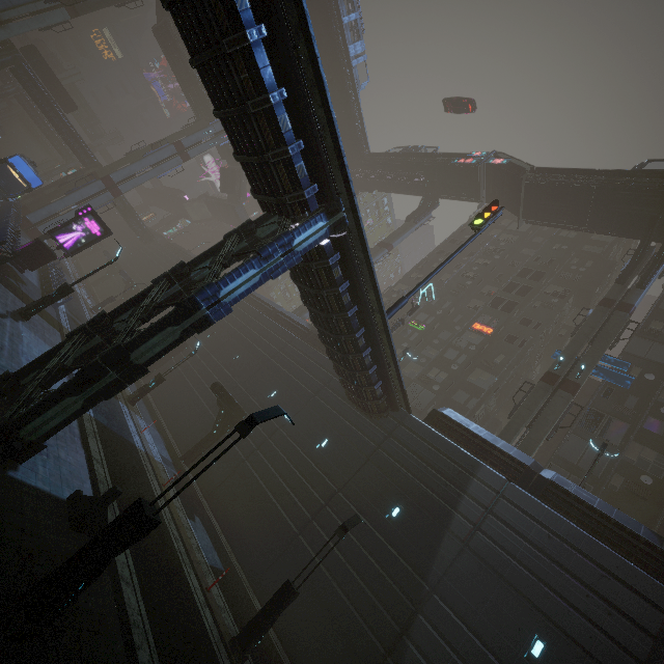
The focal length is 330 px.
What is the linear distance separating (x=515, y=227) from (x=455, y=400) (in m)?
28.9

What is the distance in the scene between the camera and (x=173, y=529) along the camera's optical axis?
13.4 m

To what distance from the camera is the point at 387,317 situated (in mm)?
14906

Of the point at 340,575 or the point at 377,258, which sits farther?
the point at 377,258

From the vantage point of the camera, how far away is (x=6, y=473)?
26.0 ft

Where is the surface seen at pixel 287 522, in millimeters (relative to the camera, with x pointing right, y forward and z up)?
(-2314, 17422, -9990)

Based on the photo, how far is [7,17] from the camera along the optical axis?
34.7m

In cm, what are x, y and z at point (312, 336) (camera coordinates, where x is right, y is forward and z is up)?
(-162, 2797, -39)

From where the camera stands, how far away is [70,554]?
777 cm

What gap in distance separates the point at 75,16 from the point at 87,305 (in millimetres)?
33508

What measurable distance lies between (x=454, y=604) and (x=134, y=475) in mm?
14156

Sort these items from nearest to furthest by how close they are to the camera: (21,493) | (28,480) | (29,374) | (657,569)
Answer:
(21,493) → (28,480) → (29,374) → (657,569)

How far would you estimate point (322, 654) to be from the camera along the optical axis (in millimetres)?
13539

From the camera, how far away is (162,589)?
32.1 ft

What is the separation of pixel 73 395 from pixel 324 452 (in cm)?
1398

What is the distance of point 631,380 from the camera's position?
22828mm

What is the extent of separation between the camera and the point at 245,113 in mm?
9453

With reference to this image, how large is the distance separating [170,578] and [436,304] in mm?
36033

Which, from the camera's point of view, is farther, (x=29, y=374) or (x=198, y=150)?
(x=198, y=150)

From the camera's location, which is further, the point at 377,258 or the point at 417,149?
the point at 417,149

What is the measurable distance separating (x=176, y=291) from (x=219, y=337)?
2047 centimetres

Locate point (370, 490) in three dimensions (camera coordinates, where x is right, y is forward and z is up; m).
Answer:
(2.05, 17.52, -8.35)

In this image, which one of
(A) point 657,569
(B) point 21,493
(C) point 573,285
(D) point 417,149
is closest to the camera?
(B) point 21,493
